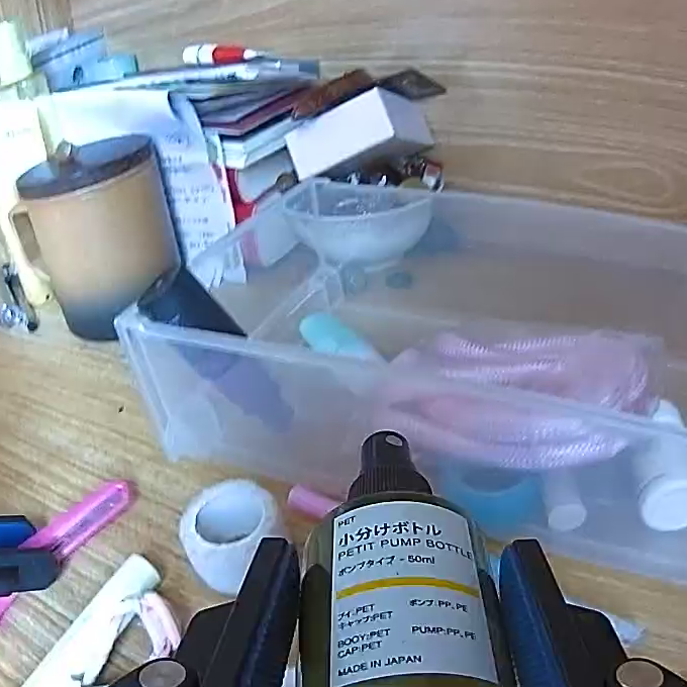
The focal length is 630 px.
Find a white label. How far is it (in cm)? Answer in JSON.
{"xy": [408, 607], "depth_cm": 9.8}
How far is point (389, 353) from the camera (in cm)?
33.4
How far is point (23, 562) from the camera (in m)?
0.207
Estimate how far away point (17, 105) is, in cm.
32.6
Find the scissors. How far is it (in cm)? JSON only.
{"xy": [83, 520], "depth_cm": 24.3}
